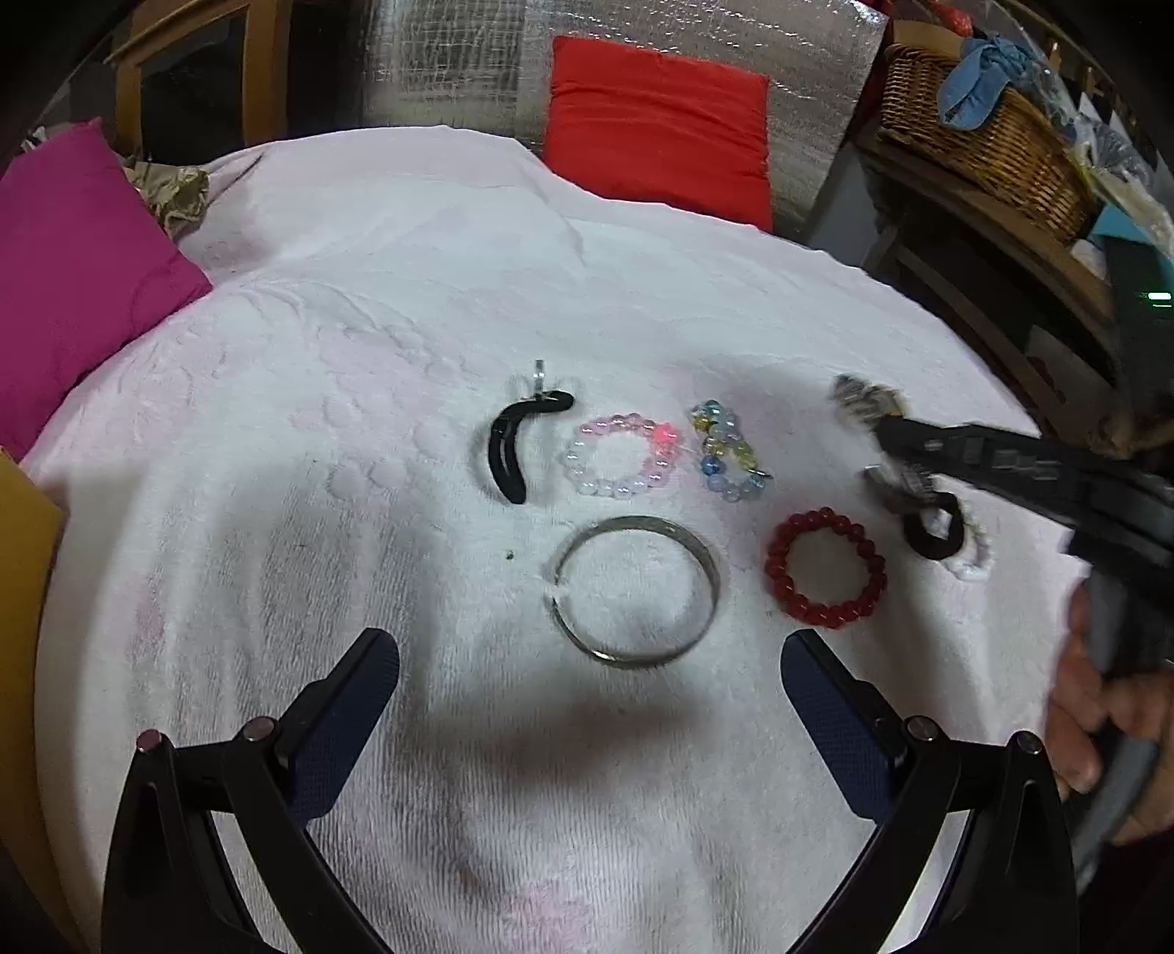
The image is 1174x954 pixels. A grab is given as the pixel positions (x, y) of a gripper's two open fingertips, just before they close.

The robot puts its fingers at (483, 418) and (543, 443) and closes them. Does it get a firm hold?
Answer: Yes

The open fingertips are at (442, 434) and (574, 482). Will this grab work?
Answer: Yes

